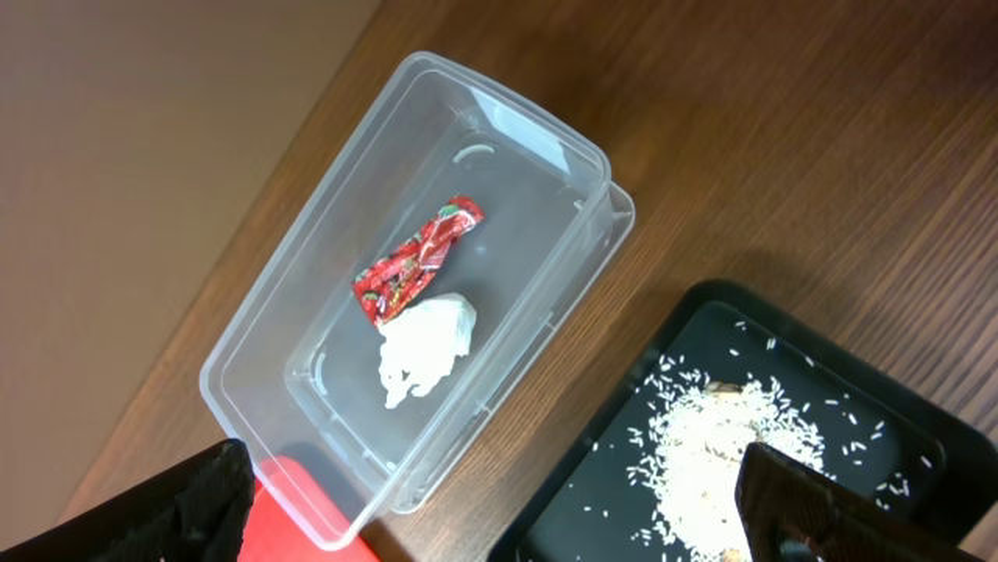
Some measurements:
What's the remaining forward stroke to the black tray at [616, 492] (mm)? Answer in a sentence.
For the fingertips to be even with the black tray at [616, 492], the arm must advance 196 mm.
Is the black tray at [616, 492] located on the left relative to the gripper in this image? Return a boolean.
False
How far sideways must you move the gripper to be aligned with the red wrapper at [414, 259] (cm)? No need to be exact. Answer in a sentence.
I need to move sideways to line up with the red wrapper at [414, 259], and the move is 7 cm to the left.
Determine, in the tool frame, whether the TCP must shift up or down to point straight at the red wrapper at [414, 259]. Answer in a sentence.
For pointing at the red wrapper at [414, 259], the required vertical shift in the gripper's own frame is down.
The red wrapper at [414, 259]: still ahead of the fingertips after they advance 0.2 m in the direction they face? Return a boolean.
True
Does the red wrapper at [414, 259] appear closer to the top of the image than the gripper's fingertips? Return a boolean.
True.
